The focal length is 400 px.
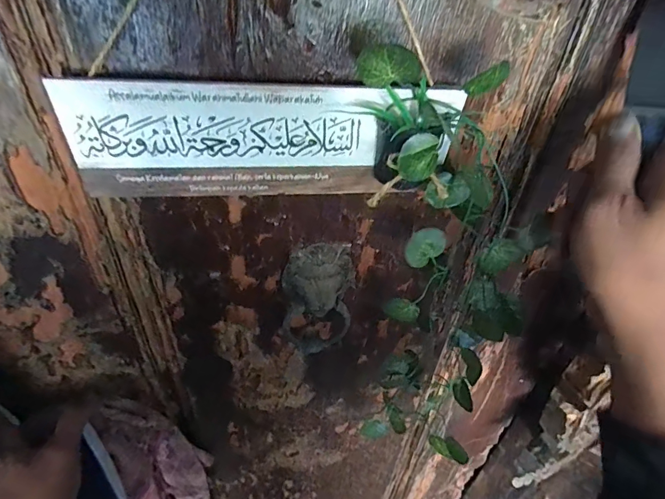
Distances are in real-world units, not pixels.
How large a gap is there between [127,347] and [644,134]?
0.437 metres

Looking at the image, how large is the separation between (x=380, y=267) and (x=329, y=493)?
499mm

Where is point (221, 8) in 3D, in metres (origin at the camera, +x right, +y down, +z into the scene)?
(-0.062, -0.135, 0.223)

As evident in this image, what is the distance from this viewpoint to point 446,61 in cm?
26.2

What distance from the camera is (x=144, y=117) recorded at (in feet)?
0.788

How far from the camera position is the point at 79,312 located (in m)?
0.339

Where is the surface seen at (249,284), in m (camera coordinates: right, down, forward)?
(-0.074, 0.031, 0.354)

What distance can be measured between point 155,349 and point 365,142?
288 millimetres

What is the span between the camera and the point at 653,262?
213 millimetres

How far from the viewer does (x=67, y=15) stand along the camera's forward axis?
8.45 inches

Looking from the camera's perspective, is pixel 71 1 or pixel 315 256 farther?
pixel 315 256

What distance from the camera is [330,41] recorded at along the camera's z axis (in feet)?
0.797

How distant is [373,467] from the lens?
629 millimetres

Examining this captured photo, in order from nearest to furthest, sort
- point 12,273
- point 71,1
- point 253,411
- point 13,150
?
1. point 71,1
2. point 13,150
3. point 12,273
4. point 253,411

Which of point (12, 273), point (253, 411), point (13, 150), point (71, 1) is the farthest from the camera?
point (253, 411)

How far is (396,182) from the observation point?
275mm

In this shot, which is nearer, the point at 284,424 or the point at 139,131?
the point at 139,131

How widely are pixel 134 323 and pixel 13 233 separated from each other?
0.391ft

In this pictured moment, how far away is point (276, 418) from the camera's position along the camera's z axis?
19.43 inches

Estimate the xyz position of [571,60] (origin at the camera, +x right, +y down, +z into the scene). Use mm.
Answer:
(167, -132, 278)

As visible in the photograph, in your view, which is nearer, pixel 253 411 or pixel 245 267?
pixel 245 267

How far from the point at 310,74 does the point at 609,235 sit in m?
0.199

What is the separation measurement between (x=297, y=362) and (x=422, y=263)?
0.651 ft
